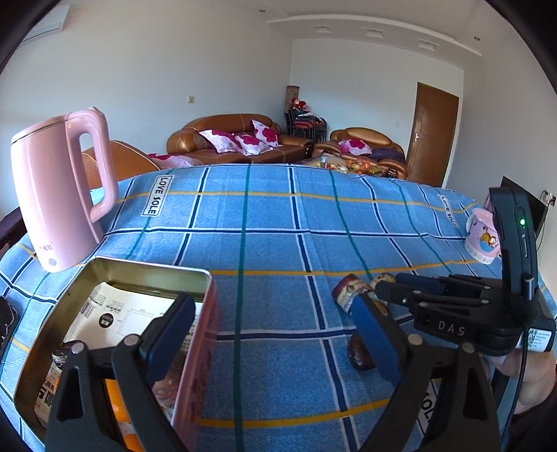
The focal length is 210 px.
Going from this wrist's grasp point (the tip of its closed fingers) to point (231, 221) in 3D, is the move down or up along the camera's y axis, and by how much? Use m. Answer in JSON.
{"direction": "up", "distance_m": 0.059}

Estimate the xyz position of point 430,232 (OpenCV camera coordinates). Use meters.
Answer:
(0.313, -0.011, 0.336)

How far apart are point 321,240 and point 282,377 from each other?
0.642ft

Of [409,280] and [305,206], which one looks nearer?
[409,280]

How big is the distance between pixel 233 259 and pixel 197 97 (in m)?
2.815

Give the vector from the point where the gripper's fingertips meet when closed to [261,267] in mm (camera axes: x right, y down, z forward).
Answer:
(-12, -1, 115)

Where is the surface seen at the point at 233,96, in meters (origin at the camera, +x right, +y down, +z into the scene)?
(-0.584, -2.140, 2.667)

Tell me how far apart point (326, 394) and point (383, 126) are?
4.332m

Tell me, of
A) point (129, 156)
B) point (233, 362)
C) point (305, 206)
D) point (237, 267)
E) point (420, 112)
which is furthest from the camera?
point (420, 112)

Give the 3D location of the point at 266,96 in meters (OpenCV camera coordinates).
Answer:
(-0.107, -2.578, 3.260)

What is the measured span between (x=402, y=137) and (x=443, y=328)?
4.323 metres

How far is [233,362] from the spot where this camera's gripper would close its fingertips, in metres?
0.076

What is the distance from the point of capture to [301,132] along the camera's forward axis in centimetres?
354.4

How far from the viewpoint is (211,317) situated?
0.492 feet

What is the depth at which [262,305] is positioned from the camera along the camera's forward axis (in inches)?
7.90

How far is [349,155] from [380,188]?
2840 millimetres

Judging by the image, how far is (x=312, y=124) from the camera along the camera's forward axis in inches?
133.23

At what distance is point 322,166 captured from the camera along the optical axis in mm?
1719

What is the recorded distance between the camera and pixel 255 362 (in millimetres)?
150

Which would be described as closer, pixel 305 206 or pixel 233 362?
pixel 233 362

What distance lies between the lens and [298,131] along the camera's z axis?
140.78 inches

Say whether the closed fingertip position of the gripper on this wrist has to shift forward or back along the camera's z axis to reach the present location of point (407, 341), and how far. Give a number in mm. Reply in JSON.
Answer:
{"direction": "back", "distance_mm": 63}

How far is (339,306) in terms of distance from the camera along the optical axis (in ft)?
0.662

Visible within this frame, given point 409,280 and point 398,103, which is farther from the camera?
point 398,103

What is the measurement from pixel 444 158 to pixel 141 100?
488.7 centimetres

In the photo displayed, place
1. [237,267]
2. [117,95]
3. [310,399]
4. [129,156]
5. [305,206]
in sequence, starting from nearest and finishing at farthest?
[310,399] → [237,267] → [305,206] → [129,156] → [117,95]

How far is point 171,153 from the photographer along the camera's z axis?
2.090 m
